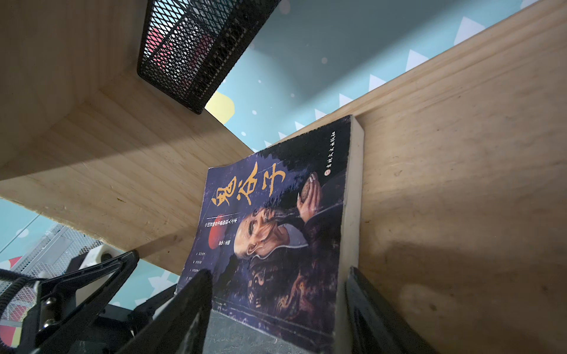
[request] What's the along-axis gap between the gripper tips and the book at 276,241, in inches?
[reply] 1.4 inches
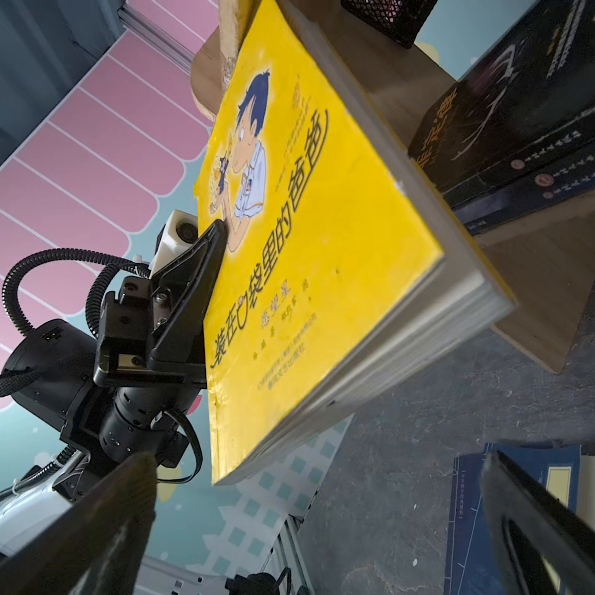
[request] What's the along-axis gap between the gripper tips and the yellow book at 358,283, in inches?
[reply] 0.8 inches
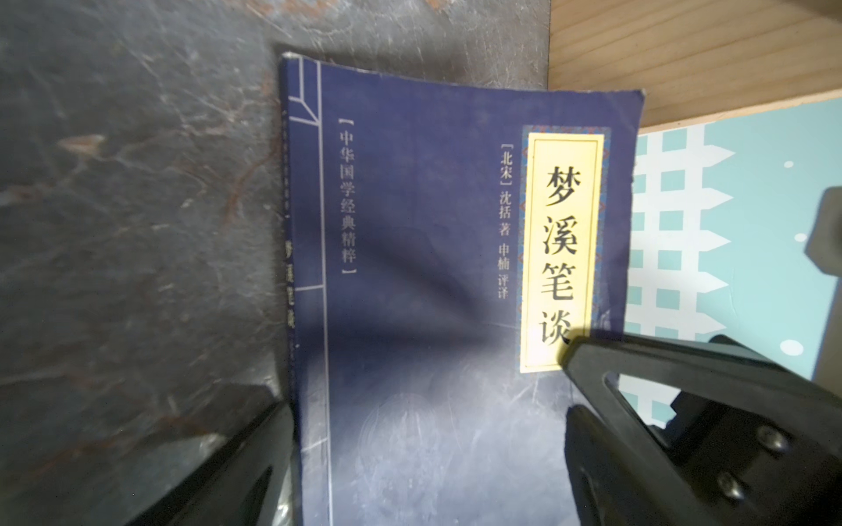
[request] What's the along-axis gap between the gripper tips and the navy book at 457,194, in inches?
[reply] 1.9 inches
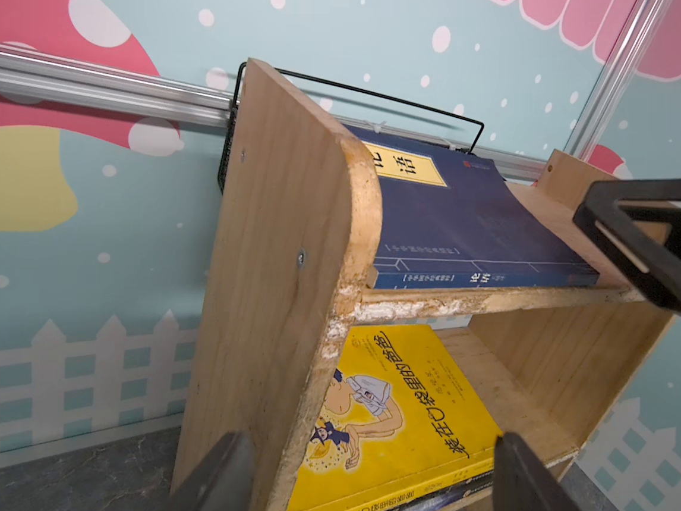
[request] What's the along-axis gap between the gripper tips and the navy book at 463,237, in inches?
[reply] 5.6 inches
